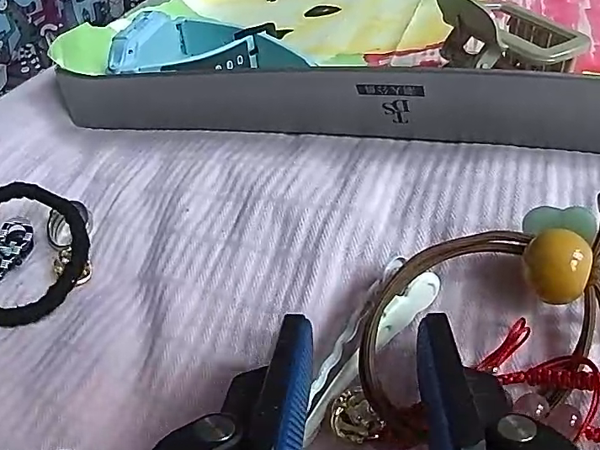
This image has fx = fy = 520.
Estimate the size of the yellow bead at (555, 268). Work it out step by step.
Physical size ≈ 1.8 cm
Edge pixels: (547, 303), (565, 229)
Size in the image = √((565 − 547)² + (303 − 229)²) = 76 px
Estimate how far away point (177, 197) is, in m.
0.18
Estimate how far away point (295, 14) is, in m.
0.31
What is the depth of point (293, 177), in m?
0.18
